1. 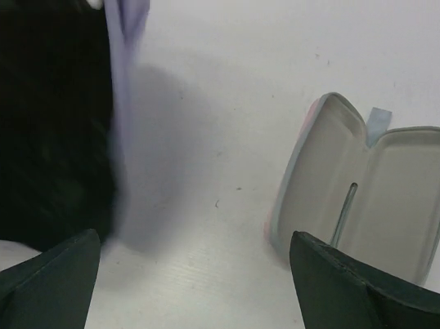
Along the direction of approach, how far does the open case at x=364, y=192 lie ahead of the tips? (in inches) 6.1 inches.
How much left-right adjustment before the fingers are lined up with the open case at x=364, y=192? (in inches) Right 6.8 inches.
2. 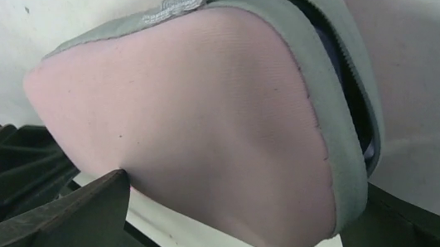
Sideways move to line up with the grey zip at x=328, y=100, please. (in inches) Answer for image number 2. Right 1.0 inches.
